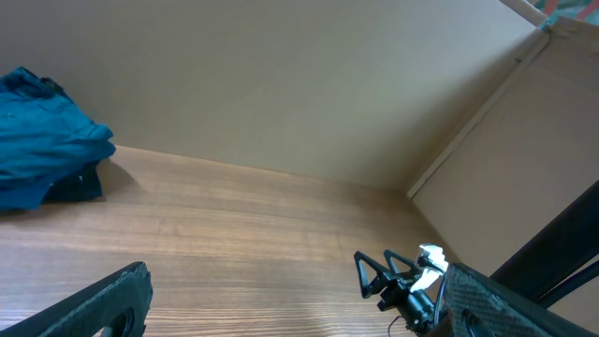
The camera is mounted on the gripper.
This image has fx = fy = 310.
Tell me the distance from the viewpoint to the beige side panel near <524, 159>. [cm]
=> That's 91.7 centimetres.
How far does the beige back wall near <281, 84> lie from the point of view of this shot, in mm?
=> 869 millimetres or so.
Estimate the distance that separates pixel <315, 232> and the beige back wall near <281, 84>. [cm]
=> Around 43.4 centimetres, point to point.
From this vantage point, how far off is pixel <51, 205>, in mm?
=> Maybe 633 millimetres.
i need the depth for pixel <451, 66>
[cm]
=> Depth: 96.1 centimetres.
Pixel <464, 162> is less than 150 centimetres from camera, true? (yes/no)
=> Yes
